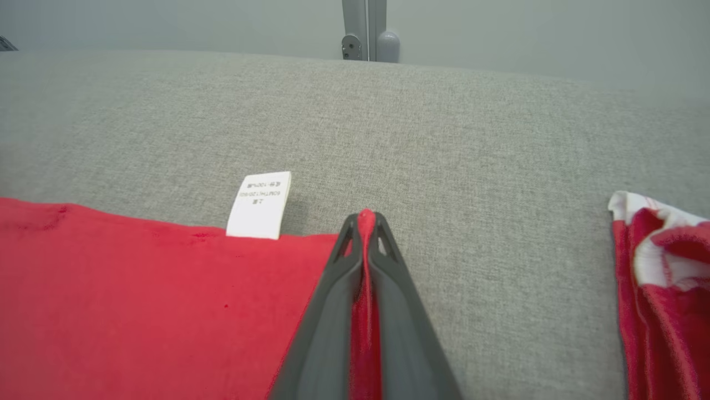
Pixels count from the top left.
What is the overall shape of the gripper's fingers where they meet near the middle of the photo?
Tapering to a narrow tip
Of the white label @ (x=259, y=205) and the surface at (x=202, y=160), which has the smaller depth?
white label @ (x=259, y=205)
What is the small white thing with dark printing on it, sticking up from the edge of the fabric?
It is a fabric label or tag.
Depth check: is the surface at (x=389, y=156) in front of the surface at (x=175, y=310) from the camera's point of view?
No
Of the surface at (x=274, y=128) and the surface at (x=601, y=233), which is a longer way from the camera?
surface at (x=274, y=128)
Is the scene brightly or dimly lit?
Brightly and evenly lit
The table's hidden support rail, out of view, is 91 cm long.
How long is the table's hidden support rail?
91 cm
